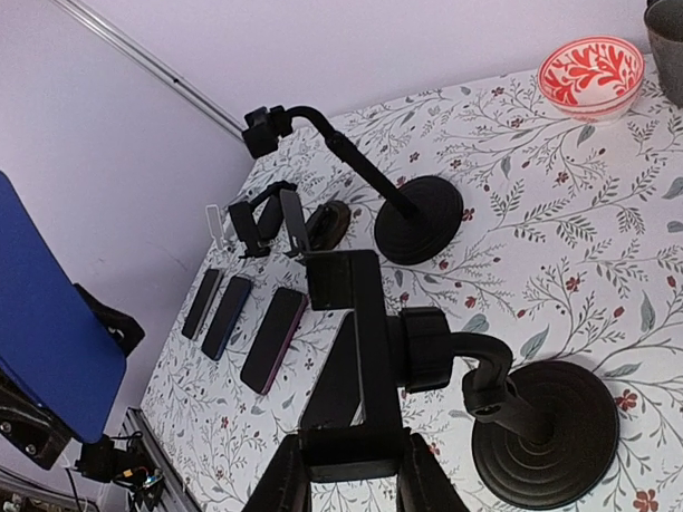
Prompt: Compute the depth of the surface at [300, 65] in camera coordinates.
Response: 62.1 centimeters

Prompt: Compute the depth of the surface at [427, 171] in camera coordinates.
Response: 45.9 centimeters

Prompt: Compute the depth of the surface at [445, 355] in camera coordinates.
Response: 11.2 centimeters

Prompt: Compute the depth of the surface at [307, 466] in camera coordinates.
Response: 7.6 centimeters

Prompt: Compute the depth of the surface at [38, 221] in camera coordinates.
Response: 61.9 centimeters

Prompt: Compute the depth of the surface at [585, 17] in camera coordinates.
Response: 31.9 centimeters

